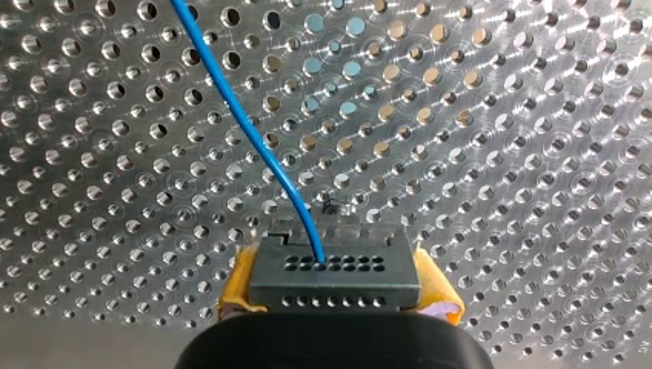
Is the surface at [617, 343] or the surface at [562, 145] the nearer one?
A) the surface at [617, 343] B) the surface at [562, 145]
B

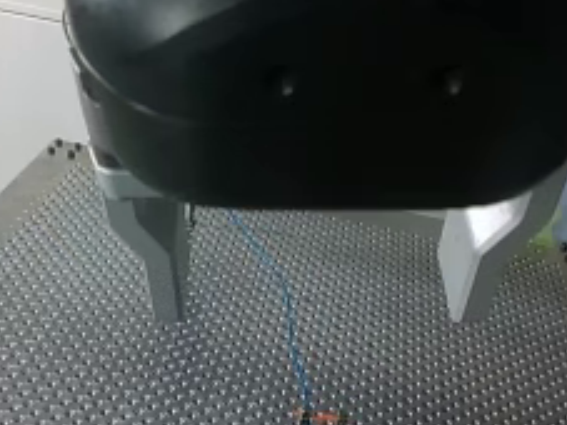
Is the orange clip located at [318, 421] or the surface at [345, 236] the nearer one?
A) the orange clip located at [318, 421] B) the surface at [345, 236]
A

